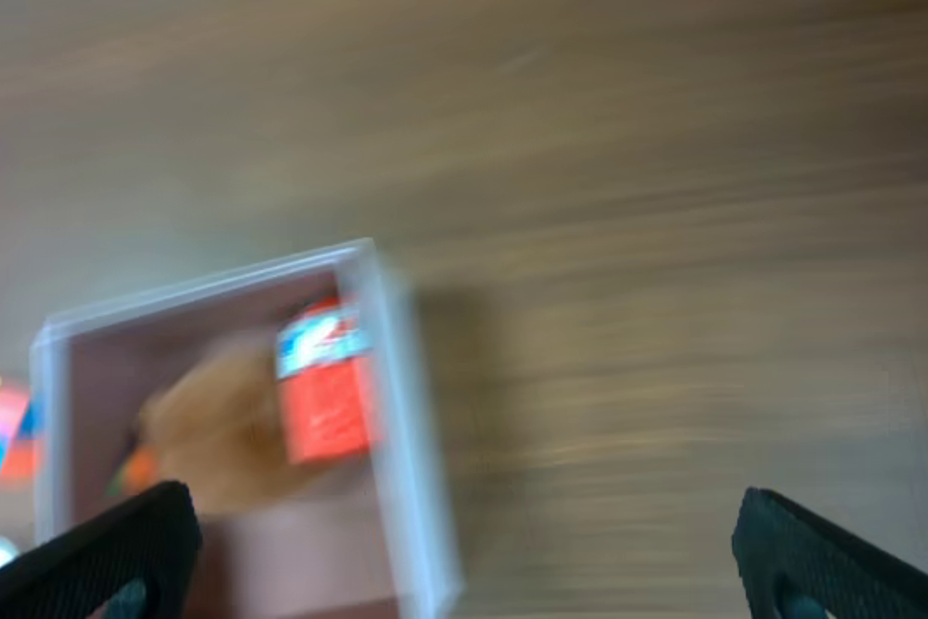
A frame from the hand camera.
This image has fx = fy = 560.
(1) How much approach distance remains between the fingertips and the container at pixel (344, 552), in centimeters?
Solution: 18.1 cm
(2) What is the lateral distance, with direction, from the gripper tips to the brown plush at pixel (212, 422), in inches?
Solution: Left: 5.4 in
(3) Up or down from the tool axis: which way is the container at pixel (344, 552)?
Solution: Down
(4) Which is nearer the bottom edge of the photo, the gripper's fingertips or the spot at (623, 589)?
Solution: The spot at (623, 589)
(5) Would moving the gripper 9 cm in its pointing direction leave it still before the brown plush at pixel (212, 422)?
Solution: Yes
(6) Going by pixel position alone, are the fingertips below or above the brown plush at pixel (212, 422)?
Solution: Below
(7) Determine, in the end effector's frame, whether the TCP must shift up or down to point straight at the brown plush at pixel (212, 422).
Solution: Down
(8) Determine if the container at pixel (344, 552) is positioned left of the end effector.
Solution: Yes
